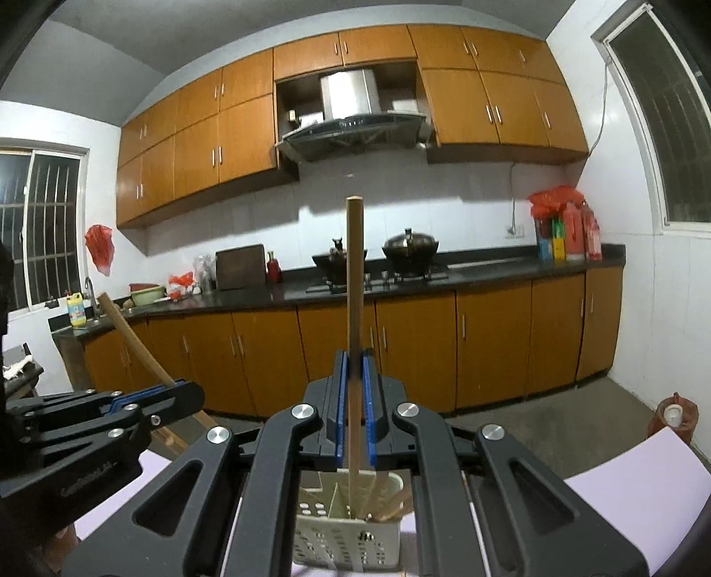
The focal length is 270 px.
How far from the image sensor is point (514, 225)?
165.1 centimetres

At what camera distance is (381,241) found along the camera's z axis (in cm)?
178.4

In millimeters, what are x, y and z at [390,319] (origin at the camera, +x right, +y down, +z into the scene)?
(166, 146, 1277)

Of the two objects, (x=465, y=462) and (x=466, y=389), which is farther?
(x=466, y=389)

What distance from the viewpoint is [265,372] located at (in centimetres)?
140.3

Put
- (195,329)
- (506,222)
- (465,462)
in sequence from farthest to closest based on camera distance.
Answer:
(506,222) > (195,329) > (465,462)

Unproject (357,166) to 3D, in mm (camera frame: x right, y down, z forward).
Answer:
(14, -829, 1734)

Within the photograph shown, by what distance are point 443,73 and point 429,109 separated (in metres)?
0.296

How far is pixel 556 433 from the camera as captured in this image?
92.9cm

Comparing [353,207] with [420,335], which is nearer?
[353,207]

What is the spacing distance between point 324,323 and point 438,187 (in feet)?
3.800

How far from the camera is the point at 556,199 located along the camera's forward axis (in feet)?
4.582

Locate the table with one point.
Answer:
(639,497)

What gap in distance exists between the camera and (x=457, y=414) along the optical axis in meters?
1.340

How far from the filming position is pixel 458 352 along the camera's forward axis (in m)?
1.264

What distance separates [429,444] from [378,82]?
6.709 feet

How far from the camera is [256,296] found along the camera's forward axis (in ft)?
4.928

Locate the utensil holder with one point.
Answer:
(351, 537)

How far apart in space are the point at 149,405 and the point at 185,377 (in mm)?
1831
